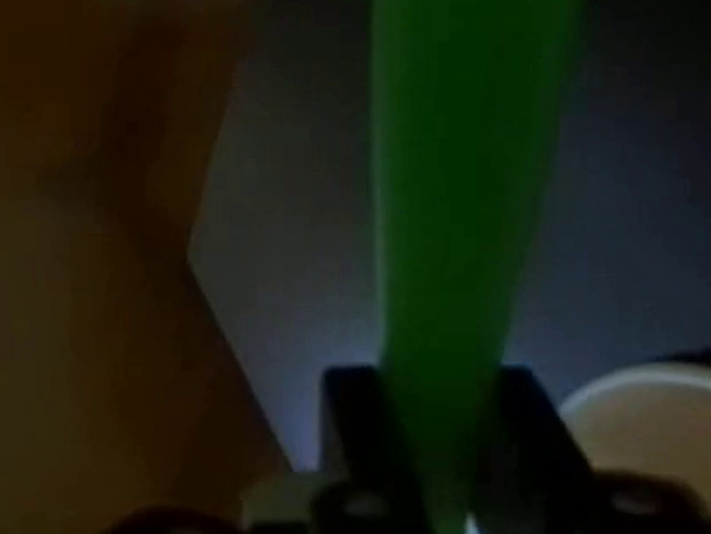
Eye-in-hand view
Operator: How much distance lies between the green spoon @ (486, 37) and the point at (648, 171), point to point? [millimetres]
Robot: 187 mm or so.
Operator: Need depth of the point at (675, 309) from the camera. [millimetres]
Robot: That's 304 mm.
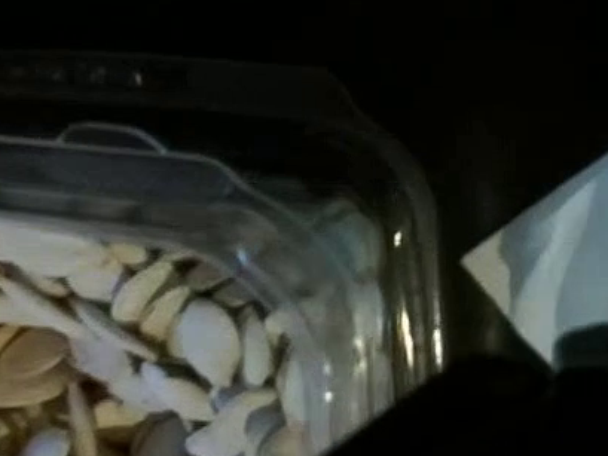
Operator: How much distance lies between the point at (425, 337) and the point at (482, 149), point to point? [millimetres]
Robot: 41 mm or so.
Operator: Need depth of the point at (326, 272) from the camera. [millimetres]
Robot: That's 195 mm.
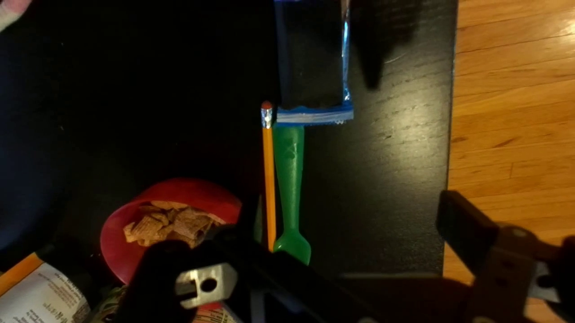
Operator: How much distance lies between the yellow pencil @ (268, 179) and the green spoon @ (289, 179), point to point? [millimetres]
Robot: 17 mm or so.
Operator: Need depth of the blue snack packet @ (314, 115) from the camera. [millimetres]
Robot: That's 208 mm.
